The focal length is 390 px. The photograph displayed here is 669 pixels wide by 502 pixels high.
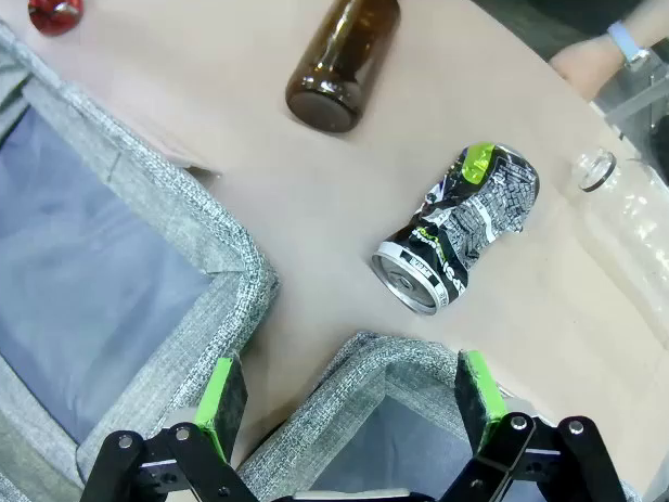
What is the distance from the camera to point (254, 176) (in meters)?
0.271

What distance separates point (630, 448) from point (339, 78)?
42.4 centimetres

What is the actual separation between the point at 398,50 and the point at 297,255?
195 mm

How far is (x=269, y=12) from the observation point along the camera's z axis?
29.7 centimetres

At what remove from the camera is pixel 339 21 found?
25.7 cm

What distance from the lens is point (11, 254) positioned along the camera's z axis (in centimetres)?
22.4

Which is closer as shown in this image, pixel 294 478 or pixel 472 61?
pixel 294 478

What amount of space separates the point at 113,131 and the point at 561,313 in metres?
0.334

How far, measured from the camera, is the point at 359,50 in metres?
0.254

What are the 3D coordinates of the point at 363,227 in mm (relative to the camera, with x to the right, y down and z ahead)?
(20, -17, 275)

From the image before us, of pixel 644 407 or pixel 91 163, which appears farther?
pixel 644 407

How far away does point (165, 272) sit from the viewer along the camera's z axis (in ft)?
0.805

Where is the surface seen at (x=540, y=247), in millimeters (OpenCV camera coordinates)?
(167, -3, 291)

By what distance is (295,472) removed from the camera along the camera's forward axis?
230 millimetres

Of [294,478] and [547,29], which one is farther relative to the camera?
[547,29]

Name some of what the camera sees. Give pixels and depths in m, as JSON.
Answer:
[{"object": "dark can", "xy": [460, 227], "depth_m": 0.239}]

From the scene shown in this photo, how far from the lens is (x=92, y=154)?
0.793 ft

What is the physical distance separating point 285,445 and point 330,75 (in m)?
0.221
